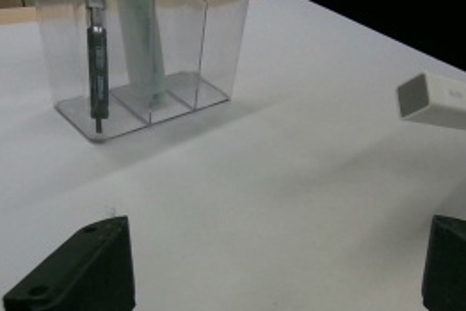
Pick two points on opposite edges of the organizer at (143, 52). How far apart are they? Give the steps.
Actual span ≈ 13.2 cm
Edges: (48, 69), (235, 69)
Span in pixels = 235 − 48 = 187 px
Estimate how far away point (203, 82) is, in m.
0.29
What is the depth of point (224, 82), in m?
0.31
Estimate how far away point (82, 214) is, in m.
0.21
